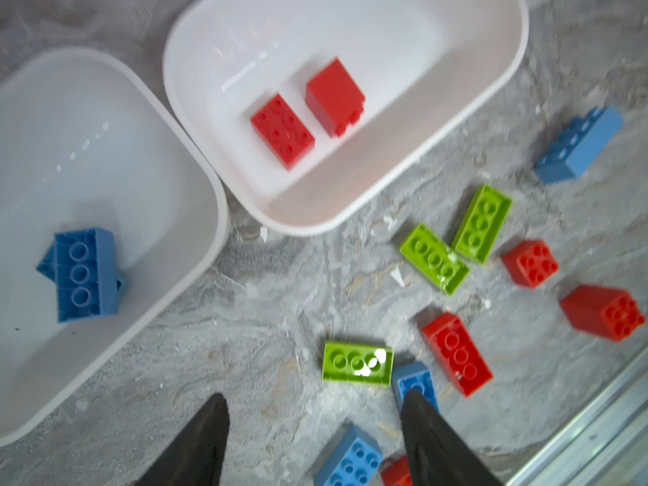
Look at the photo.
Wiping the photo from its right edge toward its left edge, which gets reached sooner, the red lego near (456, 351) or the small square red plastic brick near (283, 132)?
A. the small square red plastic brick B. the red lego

B

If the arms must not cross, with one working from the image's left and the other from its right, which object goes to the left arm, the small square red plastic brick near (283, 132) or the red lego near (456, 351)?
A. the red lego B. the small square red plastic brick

B

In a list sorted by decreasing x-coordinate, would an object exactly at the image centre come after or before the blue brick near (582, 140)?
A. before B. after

B

